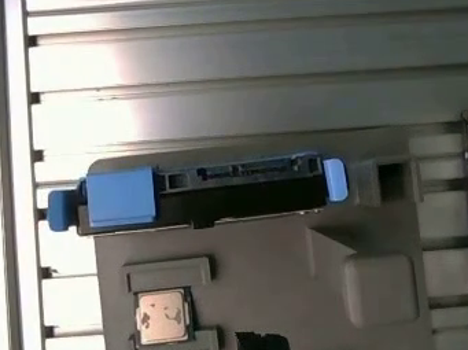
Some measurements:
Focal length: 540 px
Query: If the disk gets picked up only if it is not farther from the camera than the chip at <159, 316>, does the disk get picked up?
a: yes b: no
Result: a
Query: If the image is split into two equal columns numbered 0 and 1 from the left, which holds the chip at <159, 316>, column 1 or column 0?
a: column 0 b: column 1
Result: a
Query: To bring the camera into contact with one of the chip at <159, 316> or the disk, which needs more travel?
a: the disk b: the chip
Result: b
